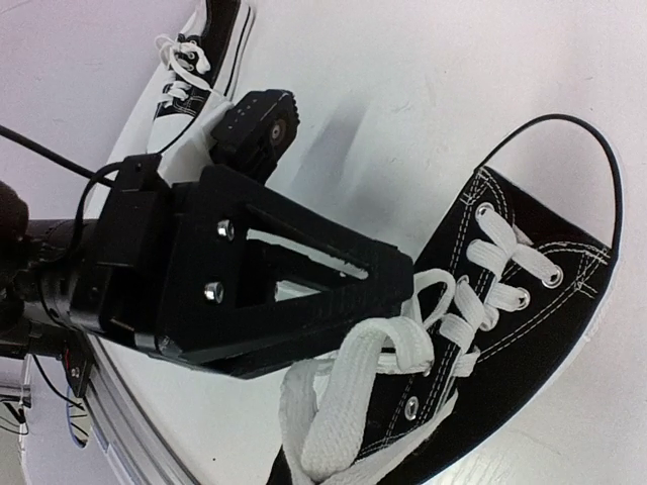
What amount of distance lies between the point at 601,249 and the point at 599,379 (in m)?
0.065

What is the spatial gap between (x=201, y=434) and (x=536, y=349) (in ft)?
0.791

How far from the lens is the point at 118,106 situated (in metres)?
0.511

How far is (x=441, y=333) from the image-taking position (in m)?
0.123

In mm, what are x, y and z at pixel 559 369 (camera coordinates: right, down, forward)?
(115, 60, 130)

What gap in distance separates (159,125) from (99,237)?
10.79 inches

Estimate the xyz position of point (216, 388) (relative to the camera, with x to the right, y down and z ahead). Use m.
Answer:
(-0.075, 0.110, 0.241)

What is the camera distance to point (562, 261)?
0.115 meters

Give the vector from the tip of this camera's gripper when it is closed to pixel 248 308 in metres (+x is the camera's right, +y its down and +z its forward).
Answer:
(-0.022, -0.032, 0.003)

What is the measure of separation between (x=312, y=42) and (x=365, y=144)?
14.5cm

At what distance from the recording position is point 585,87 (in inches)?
5.95

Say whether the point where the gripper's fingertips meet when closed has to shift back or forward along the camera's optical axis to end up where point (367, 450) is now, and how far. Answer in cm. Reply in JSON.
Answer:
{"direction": "forward", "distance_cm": 2.9}

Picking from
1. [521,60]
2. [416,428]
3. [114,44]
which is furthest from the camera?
[114,44]

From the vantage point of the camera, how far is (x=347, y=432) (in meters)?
0.072

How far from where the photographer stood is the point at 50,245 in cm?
12.5

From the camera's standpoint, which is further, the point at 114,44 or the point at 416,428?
the point at 114,44

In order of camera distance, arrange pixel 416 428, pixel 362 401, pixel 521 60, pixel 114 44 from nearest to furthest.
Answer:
pixel 362 401 < pixel 416 428 < pixel 521 60 < pixel 114 44

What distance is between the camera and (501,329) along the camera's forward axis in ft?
0.419

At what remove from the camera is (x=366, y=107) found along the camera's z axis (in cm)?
23.7

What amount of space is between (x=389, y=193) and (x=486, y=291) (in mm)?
102

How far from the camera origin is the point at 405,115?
0.217 meters

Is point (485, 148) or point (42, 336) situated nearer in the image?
point (485, 148)

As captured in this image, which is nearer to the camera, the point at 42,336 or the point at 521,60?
the point at 521,60

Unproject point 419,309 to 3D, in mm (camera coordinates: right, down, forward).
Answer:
(39, 25, 128)

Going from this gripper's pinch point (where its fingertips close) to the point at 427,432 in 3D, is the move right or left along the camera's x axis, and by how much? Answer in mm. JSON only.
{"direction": "right", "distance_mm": 38}

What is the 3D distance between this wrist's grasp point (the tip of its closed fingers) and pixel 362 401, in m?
0.021

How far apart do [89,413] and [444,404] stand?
412 millimetres
